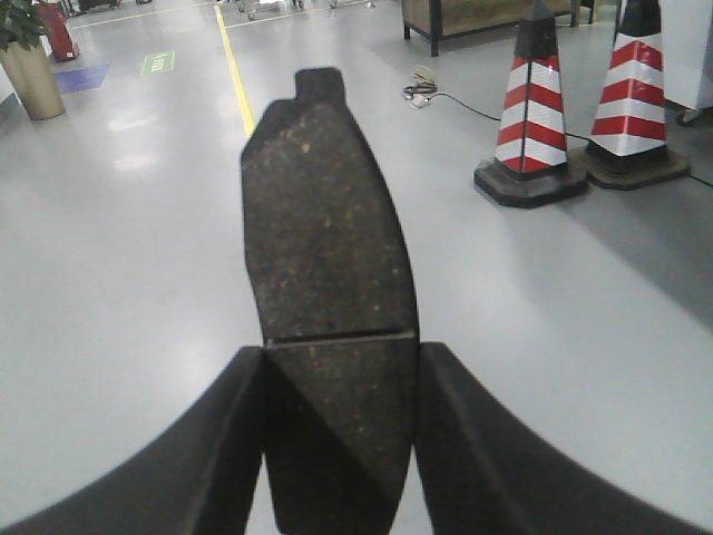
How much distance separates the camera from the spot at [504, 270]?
1.72 m

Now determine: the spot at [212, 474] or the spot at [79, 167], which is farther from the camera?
the spot at [79, 167]

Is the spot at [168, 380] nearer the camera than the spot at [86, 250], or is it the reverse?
the spot at [168, 380]

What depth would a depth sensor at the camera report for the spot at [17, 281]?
2.09 m

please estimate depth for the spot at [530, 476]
0.07 m

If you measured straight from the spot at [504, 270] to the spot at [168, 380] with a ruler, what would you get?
1.05 m

